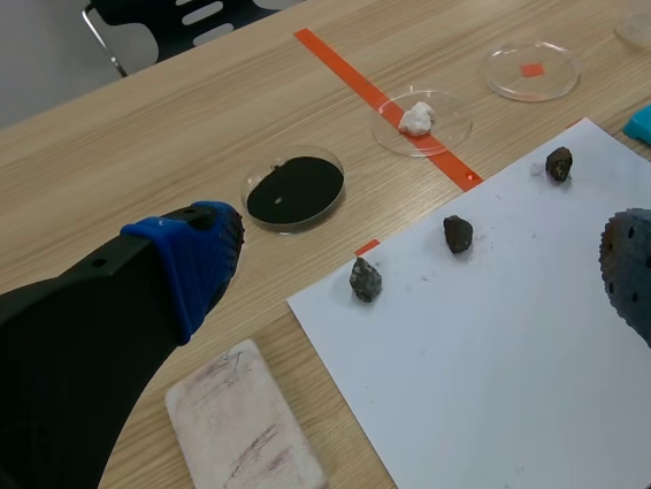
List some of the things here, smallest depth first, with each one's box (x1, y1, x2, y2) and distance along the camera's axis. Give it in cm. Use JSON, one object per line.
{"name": "dark rock", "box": [350, 258, 382, 303], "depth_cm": 30.4}
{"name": "dark rock", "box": [443, 215, 473, 254], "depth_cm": 32.0}
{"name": "dark rock", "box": [545, 147, 573, 183], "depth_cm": 34.7}
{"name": "black powder", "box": [247, 156, 344, 224], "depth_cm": 38.1}
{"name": "petri dish", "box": [242, 145, 345, 234], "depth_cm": 38.3}
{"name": "orange tape strip", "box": [294, 29, 483, 191], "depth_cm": 38.6}
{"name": "white chunk", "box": [398, 101, 435, 136], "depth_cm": 40.3}
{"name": "petri dish", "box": [372, 86, 473, 156], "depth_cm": 41.2}
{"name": "petri dish", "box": [482, 41, 580, 102], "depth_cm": 44.6}

